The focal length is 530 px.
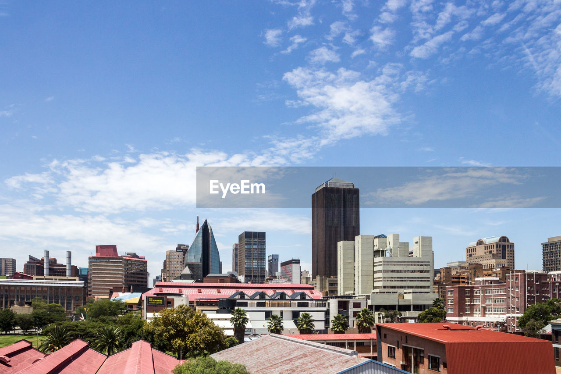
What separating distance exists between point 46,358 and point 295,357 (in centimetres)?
3537

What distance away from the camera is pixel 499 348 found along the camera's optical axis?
5759 cm

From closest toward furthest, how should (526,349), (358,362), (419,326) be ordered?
(358,362) < (526,349) < (419,326)

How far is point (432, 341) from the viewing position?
6062 centimetres

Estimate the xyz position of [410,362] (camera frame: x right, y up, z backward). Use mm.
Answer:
(16624, -22483, -67312)

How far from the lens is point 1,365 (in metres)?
75.1

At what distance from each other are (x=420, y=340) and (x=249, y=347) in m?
25.3

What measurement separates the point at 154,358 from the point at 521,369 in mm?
49468

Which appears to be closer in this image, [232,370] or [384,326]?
[232,370]

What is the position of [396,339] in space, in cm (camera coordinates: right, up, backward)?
(1571, -2067, -7131)

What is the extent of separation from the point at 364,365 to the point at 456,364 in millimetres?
13897

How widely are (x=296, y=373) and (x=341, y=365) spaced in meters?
6.39

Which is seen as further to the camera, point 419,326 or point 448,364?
point 419,326

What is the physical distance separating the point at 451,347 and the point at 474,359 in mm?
2889

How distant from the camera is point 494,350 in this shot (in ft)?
189

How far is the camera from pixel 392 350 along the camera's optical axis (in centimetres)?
7238

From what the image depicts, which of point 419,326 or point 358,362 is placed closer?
point 358,362

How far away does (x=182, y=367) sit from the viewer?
5581 centimetres

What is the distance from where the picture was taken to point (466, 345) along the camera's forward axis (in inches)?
2237

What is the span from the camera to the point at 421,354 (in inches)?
2522

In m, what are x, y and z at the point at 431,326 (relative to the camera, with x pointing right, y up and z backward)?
(20.44, -18.92, -71.44)

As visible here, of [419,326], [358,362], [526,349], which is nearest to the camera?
[358,362]

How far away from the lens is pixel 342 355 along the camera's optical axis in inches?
2133
